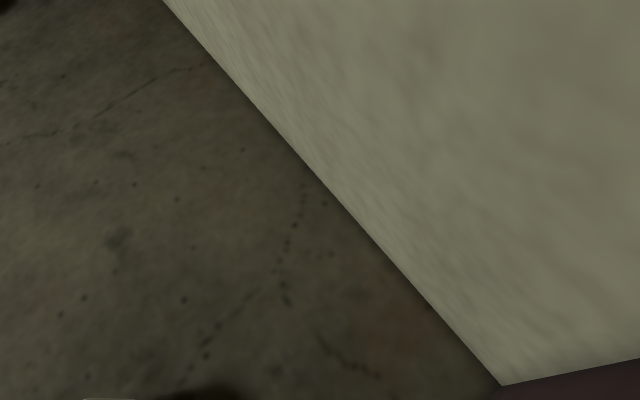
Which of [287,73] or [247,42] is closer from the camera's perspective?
[287,73]

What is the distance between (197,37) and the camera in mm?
1571

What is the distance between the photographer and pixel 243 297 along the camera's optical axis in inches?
42.61

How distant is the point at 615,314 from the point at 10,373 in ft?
4.591

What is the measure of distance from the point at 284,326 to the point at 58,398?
24.71 inches

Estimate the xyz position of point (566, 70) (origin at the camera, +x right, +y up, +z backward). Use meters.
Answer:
(0.155, 0.081, -0.249)

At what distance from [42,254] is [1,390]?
1.284 ft

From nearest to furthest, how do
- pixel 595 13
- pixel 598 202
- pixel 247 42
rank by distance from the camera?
pixel 595 13 → pixel 598 202 → pixel 247 42

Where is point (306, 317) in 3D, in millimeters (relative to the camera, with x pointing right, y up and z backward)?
(-35, -303, -1027)

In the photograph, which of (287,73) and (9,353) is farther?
(9,353)

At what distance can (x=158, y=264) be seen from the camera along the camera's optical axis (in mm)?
1176

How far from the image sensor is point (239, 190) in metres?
1.244

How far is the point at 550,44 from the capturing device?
248 mm

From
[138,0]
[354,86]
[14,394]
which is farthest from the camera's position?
[138,0]

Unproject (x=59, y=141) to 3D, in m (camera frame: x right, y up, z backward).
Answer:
(-0.975, 0.219, -1.490)

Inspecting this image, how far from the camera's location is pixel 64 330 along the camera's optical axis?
113.3 cm

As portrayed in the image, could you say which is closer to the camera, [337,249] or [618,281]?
[618,281]

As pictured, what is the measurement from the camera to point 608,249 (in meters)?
0.318

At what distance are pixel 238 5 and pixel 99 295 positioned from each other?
2.963 feet

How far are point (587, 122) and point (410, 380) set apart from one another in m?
0.808

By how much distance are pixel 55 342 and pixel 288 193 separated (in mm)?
779

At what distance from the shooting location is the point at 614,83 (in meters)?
0.228

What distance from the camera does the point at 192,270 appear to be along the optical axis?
3.763ft
